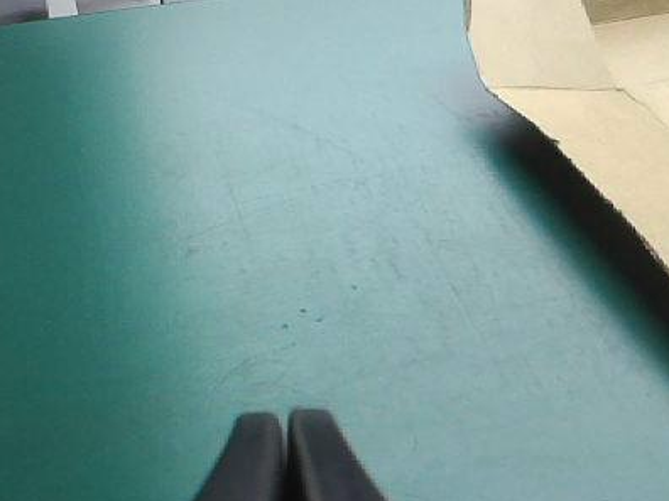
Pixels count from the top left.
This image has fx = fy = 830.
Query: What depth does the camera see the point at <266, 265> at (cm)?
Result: 43.6 cm
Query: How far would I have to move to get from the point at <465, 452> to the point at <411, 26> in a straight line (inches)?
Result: 17.0 in
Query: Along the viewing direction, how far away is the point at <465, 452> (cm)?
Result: 33.5 cm
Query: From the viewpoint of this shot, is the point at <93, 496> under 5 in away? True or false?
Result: False
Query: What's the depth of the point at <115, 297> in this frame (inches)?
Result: 16.5 in
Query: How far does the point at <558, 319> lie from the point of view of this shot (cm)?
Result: 39.5 cm
